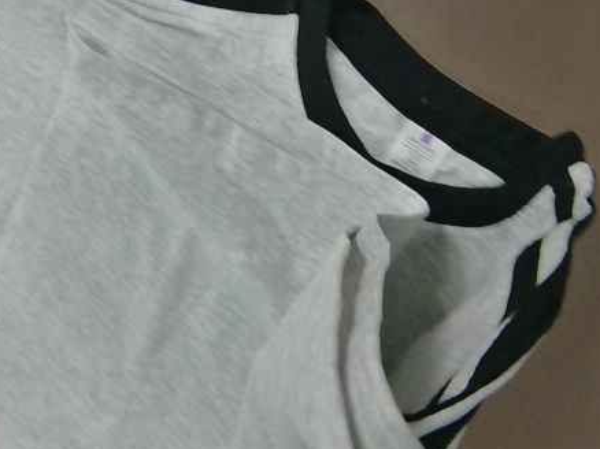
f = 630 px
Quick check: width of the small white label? approximately 2.4 cm
